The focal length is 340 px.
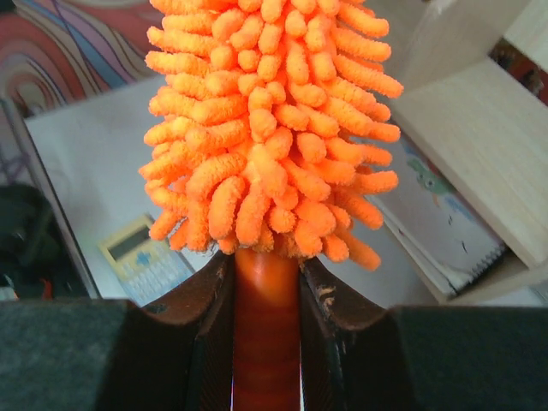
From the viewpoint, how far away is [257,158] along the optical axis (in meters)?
0.105

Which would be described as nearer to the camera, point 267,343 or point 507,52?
point 267,343

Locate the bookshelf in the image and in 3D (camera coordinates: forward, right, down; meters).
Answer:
(479, 145), at (0.300, 0.184, -0.056)

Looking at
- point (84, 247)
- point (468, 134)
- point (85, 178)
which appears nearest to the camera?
point (468, 134)

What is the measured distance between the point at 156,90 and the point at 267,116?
0.589 m

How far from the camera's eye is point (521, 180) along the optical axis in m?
0.286

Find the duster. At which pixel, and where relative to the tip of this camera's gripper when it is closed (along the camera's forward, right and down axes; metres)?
(266, 128), offset (-0.048, 0.000, -0.041)

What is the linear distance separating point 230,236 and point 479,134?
294 mm

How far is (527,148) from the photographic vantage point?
12.00 inches

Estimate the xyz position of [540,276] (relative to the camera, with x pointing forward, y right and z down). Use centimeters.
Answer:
(25.5, 20.3, 5.1)

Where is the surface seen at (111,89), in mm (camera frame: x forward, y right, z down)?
(673, -322, -239)

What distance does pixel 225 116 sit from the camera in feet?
0.350

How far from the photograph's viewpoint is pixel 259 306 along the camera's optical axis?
11.0cm

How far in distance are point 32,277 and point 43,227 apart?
101mm

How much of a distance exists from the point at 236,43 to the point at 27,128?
23.48 inches

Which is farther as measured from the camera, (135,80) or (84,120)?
(135,80)

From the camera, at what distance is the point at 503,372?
0.030m

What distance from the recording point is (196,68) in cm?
11.1

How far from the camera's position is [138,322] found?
39 millimetres
